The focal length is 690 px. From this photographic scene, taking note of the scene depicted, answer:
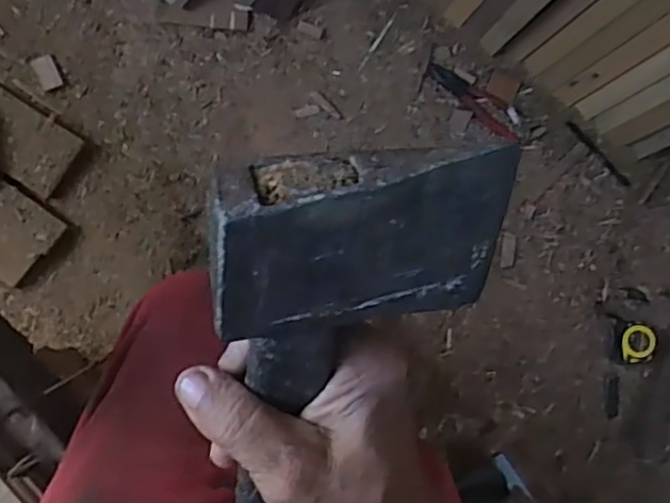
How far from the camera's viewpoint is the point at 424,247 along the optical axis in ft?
0.845

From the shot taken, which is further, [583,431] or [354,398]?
[583,431]

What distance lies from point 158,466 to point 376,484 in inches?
9.50

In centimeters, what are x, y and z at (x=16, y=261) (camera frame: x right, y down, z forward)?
(-48.1, 1.5, 104.6)

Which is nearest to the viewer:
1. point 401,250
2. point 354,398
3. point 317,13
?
point 401,250

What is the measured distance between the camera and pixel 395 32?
1.150m

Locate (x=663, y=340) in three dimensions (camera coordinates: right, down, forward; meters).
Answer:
(0.542, 0.147, 1.143)

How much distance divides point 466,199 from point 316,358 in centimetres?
8.8

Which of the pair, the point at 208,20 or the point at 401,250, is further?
the point at 208,20

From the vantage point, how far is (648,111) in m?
1.046

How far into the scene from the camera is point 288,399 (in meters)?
0.289

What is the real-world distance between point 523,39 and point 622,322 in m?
0.491

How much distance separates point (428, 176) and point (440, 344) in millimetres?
975

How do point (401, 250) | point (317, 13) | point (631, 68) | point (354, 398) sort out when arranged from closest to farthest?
point (401, 250) < point (354, 398) < point (631, 68) < point (317, 13)

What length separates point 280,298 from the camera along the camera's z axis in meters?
0.245

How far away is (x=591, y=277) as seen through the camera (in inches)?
45.91

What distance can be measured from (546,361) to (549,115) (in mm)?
414

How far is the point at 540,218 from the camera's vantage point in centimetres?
115.3

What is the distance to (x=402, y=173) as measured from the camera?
0.763ft

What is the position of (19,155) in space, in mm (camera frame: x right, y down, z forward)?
(-479, -146, 1052)

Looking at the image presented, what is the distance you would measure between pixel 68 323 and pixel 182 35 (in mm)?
483

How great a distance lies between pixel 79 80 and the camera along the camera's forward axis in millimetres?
1076
